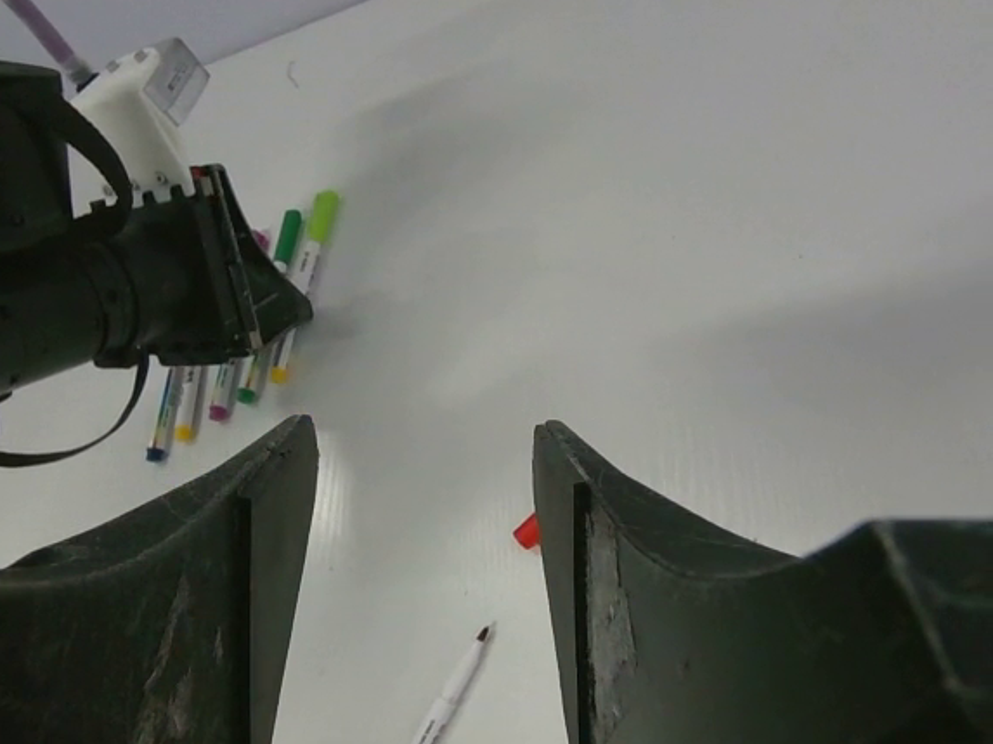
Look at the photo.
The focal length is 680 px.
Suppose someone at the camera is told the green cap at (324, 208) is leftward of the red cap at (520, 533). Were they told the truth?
yes

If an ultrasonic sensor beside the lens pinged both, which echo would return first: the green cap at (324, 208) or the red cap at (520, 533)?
the red cap

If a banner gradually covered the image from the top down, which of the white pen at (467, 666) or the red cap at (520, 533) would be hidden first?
the red cap

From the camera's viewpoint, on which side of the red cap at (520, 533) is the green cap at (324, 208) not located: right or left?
right

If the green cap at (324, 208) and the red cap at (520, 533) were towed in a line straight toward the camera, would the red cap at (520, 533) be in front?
yes

